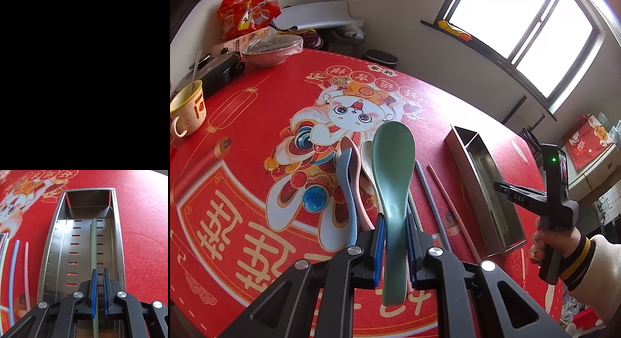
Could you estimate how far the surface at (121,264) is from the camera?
The surface at (121,264) sits about 116 mm away.

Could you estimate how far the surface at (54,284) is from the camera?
The surface at (54,284) sits about 150 mm away.

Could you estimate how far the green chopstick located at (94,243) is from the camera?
The green chopstick located at (94,243) sits about 174 mm away.

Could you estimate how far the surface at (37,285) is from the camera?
The surface at (37,285) sits about 161 mm away.

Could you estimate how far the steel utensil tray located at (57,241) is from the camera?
The steel utensil tray located at (57,241) sits about 163 mm away.

